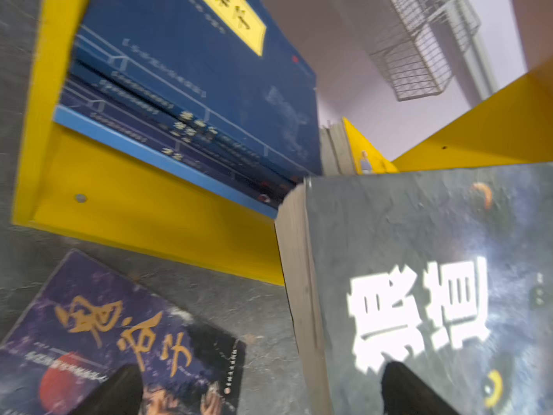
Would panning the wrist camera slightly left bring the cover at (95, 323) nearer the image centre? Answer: Yes.
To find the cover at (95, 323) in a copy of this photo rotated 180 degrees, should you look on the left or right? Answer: Right.
